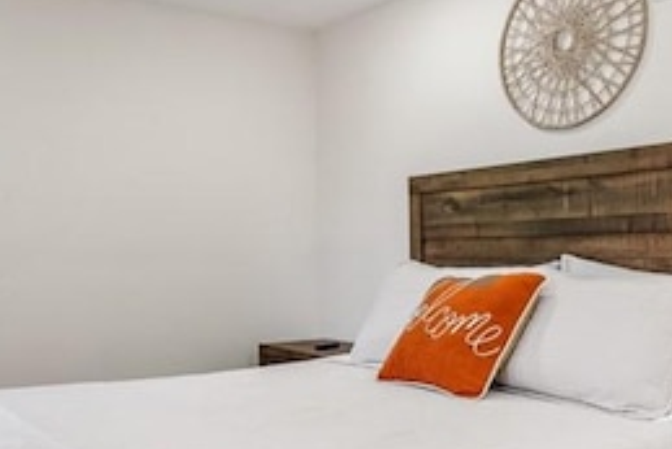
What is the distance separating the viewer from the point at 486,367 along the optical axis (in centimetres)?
229

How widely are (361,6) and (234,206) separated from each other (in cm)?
113

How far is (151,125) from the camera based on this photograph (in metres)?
3.69

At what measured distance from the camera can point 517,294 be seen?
95.7 inches

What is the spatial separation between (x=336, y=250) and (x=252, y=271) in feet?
1.46

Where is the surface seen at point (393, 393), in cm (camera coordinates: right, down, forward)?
(16, 51, 234)

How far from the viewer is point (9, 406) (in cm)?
203

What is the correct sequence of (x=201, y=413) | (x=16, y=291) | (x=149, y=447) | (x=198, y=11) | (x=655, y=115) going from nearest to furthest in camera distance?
(x=149, y=447) → (x=201, y=413) → (x=655, y=115) → (x=16, y=291) → (x=198, y=11)

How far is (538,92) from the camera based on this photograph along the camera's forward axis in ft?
10.1

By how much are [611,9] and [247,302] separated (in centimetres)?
209

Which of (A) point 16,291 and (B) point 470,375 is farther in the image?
(A) point 16,291

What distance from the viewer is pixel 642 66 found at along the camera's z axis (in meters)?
2.76

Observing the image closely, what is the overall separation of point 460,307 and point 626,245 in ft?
2.01

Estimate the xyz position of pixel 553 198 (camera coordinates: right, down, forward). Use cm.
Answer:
(77, -8, 293)

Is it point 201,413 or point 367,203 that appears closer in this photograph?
point 201,413

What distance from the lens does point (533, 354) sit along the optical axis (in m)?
2.31

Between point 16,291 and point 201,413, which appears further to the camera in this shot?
point 16,291

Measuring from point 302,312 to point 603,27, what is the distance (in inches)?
79.9

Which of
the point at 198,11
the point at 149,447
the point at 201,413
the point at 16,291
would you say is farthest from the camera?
the point at 198,11

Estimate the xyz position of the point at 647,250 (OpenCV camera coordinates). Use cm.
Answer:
(98, 9, 262)

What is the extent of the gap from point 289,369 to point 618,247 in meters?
1.18

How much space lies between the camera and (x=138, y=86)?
3.66m

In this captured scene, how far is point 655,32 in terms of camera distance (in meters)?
2.73
